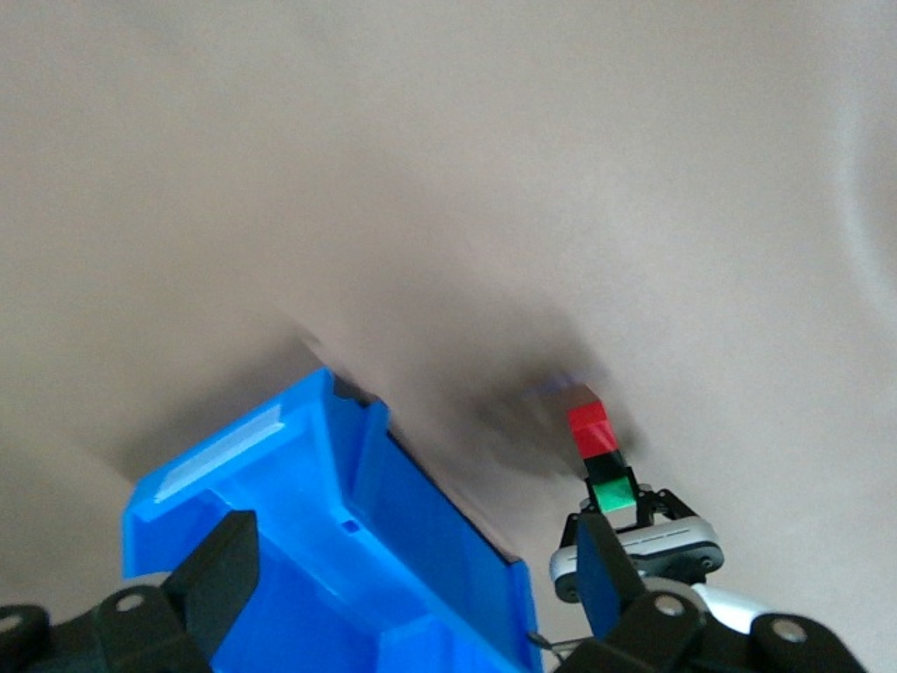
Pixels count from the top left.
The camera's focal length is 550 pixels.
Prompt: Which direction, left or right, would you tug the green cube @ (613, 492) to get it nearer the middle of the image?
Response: Left.

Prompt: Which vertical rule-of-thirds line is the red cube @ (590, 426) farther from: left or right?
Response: Left.

